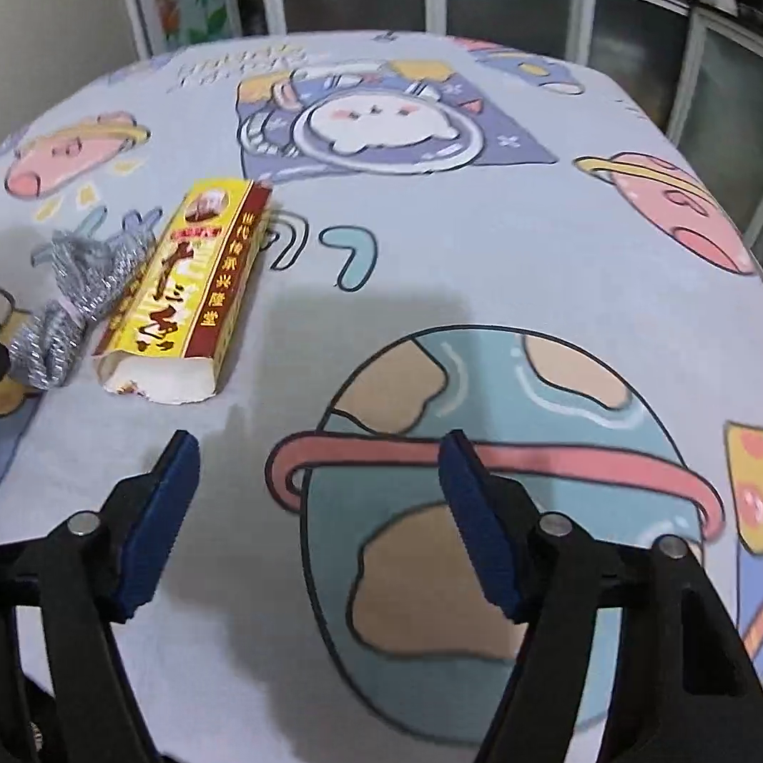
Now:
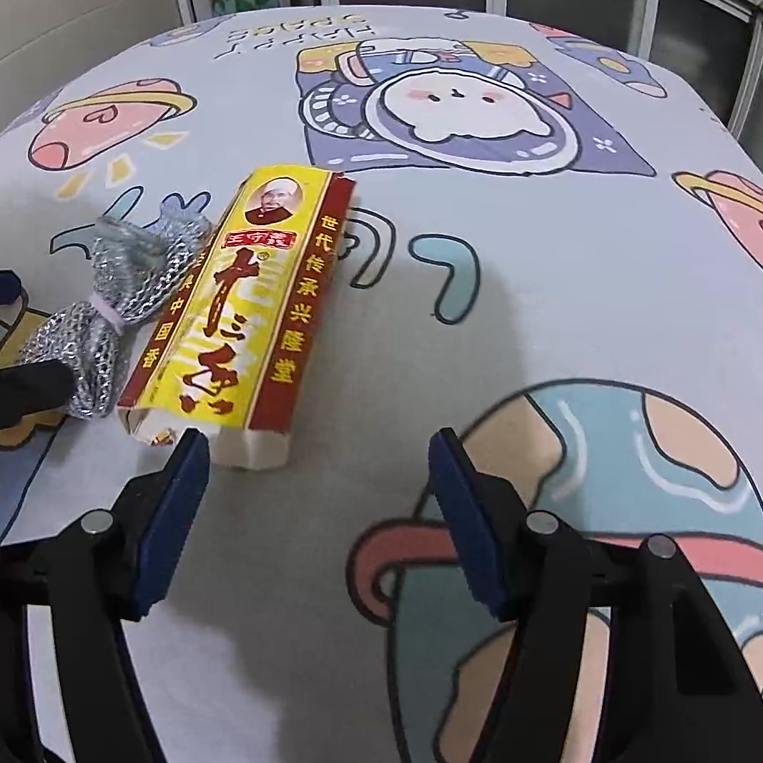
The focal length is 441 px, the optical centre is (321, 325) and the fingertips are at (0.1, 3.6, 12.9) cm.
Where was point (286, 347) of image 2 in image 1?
[212, 304]
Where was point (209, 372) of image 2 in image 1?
[157, 324]
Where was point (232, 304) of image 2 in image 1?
[173, 278]
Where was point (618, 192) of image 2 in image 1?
[518, 179]
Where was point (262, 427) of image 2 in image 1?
[194, 355]
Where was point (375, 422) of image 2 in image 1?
[287, 361]
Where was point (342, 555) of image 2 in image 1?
[261, 461]
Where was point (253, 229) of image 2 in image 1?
[190, 227]
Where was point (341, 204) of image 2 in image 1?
[258, 205]
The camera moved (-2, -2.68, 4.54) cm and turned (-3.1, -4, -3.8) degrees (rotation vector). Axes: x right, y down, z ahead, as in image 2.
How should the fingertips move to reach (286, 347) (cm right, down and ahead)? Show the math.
In image 1: (212, 304)
Lens distortion: small
Corrected for the turn = (212, 304) rotated by (3.1, 4, 3.8) degrees = (246, 274)
Parallax in y = 274 − 347 = -73 px
Pixels from centre = 274 − 325 = -51 px
Depth = (focal length × move down − pixels from centre × move ahead) ÷ parallax = (441 × (-2.68) − (-51) × 4.54) ÷ (-73) = (-1181.88 − (-231.54)) ÷ (-73) = -950.34 ÷ (-73) = 13.0 cm
Right of the camera = (x − centre x) × depth ÷ focal length = (286 − 321) × 13.0 ÷ 441 = -1.0 cm
Down from the camera = (y − centre y) × depth ÷ focal length = (347 − 325) × 13.0 ÷ 441 = 0.6 cm
Offset = (right, down, depth) − fingertips = (-1.0, 0.6, 13.0) − (0.1, 3.6, 12.9) = (-1.1, -3.0, 0.1) cm
Between the fingers? no
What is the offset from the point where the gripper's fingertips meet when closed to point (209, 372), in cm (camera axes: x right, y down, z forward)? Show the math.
In image 1: (157, 324)
Lens distortion: small
Corrected for the turn = (157, 324) rotated by (3.1, 4, 3.8) degrees = (192, 291)
Parallax in y = 291 − 372 = -81 px
Pixels from centre = 291 − 325 = -34 px
Depth = (focal length × move down − pixels from centre × move ahead) ÷ parallax = (441 × (-2.68) − (-34) × 4.54) ÷ (-81) = (-1181.88 − (-154.36)) ÷ (-81) = -1027.52 ÷ (-81) = 12.7 cm
Right of the camera = (x − centre x) × depth ÷ focal length = (209 − 321) × 12.7 ÷ 441 = -3.2 cm
Down from the camera = (y − centre y) × depth ÷ focal length = (372 − 325) × 12.7 ÷ 441 = 1.4 cm
Offset = (right, down, depth) − fingertips = (-3.2, 1.4, 12.7) − (0.1, 3.6, 12.9) = (-3.3, -2.2, -0.2) cm
Between the fingers? no
